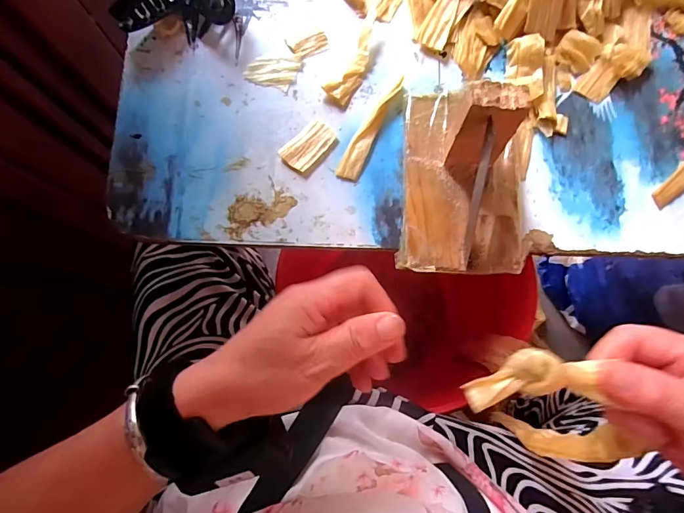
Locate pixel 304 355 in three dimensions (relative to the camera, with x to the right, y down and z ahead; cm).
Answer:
(-2.0, 5.3, 21.4)

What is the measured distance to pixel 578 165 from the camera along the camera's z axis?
1.093 feet

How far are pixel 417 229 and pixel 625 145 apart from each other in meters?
0.199

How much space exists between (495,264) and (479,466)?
0.679ft

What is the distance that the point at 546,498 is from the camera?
36.8 centimetres

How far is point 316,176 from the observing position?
328 mm

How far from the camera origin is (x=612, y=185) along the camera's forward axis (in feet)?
1.087

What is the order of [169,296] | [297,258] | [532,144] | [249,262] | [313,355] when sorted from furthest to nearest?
1. [297,258]
2. [249,262]
3. [169,296]
4. [532,144]
5. [313,355]

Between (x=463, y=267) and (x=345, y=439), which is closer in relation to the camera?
(x=463, y=267)

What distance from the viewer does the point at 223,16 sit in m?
0.349

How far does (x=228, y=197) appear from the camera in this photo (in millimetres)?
323

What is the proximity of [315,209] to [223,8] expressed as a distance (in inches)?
7.68

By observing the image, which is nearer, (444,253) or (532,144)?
(444,253)

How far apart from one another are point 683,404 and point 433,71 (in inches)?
11.46

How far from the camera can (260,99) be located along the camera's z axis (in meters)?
0.339

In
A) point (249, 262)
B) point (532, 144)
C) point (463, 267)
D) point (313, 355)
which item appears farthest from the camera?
point (249, 262)

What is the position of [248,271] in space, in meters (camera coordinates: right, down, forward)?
(-0.100, 0.016, 0.428)

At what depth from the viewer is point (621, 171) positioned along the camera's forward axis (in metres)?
0.334

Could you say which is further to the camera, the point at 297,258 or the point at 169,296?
the point at 297,258

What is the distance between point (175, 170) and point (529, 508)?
42.8 cm

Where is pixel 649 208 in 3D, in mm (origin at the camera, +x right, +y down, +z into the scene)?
(252, -40, 329)

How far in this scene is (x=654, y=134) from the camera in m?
0.342

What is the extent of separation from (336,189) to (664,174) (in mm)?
272
